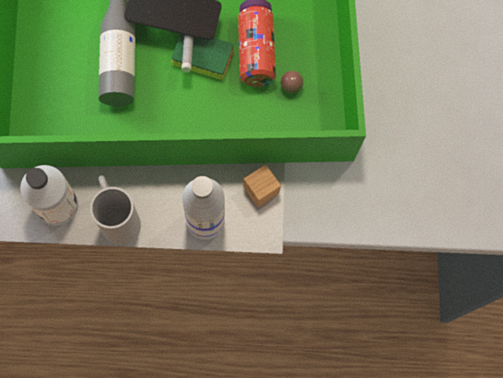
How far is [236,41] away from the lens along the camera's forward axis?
1360mm

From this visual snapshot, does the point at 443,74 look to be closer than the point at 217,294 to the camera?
Yes

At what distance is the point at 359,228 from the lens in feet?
4.16

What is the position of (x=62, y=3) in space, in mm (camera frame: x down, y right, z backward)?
(-335, -343, -1372)

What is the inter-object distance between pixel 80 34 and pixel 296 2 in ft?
1.30

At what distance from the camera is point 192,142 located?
3.900 feet

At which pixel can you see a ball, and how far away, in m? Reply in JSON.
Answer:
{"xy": [291, 82], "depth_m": 1.298}

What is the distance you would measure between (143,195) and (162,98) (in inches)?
7.05

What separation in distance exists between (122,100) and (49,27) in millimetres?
207

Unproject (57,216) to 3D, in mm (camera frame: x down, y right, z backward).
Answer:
(45, -309, -1209)

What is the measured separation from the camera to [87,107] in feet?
4.31

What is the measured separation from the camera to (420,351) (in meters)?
2.02

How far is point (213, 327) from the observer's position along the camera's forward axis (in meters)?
2.02

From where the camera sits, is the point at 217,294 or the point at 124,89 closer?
the point at 124,89

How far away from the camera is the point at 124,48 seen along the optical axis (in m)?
1.29

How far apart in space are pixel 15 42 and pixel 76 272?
856 millimetres

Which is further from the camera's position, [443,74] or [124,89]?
[443,74]

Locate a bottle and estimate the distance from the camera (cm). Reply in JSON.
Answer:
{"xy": [49, 195], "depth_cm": 114.3}

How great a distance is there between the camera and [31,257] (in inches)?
81.03
